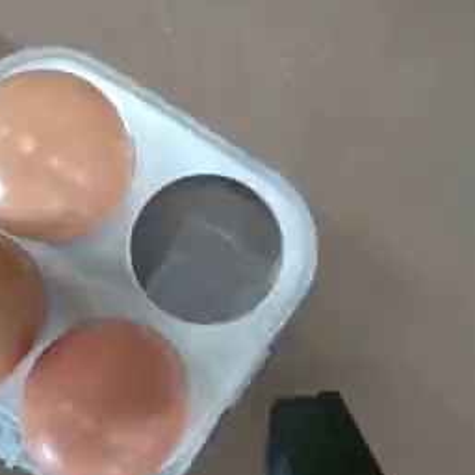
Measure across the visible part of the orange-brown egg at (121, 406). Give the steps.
True span ≈ 4.3 cm
Endpoints: (23, 406), (188, 406)
Span in the image = 188 − 23 = 165 px
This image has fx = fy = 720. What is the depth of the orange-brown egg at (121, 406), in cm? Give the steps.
Distance from the camera = focal length × true span / span in the image = 720 × 4.3 / 165 = 18.8 cm
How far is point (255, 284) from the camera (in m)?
0.220
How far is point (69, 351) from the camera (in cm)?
18.4
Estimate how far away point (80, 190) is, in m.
0.169
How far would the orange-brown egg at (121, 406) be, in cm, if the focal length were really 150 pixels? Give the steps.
Distance from the camera = focal length × true span / span in the image = 150 × 4.3 / 165 = 3.9 cm
